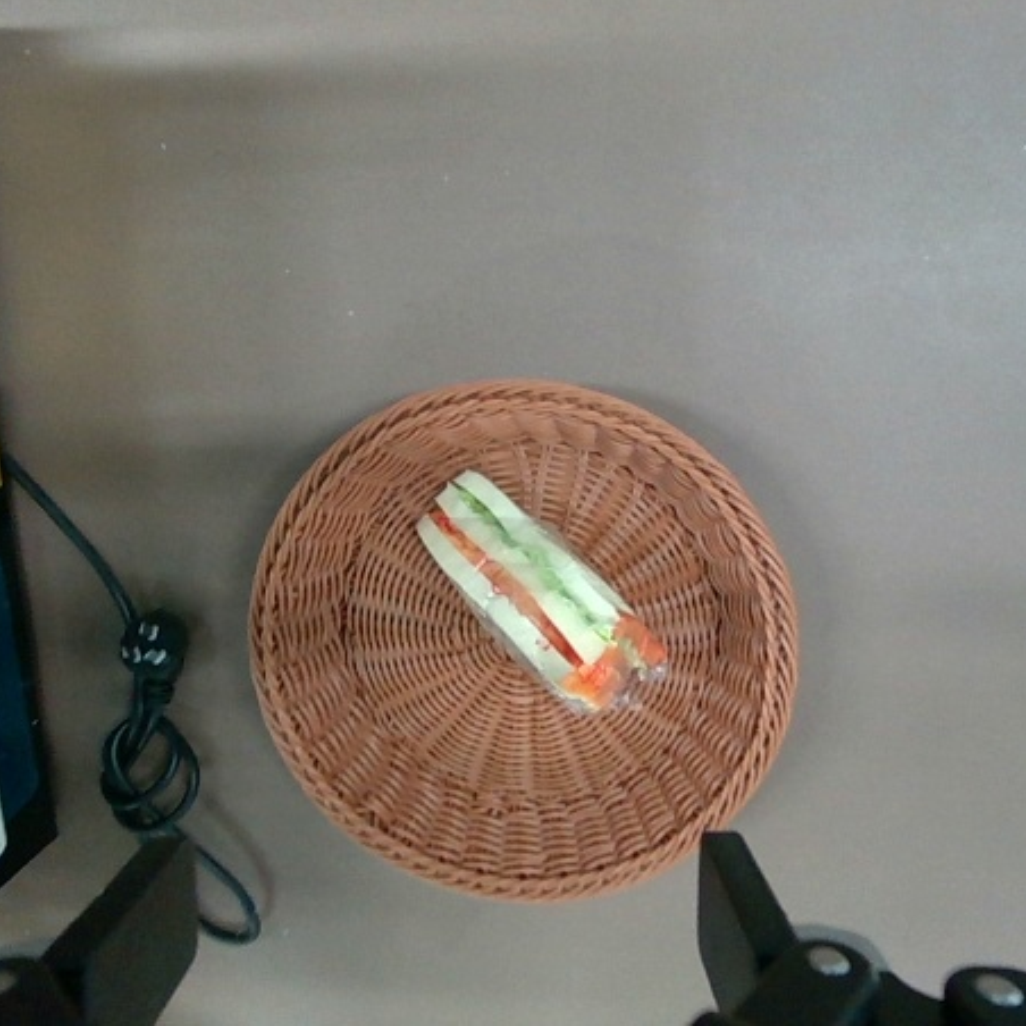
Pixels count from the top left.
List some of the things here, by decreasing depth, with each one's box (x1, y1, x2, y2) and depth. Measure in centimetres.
1. brown wicker basket: [250, 381, 797, 901], 52.3 cm
2. black power cord: [2, 454, 261, 944], 50.9 cm
3. wrapped sandwich: [418, 472, 665, 710], 41.6 cm

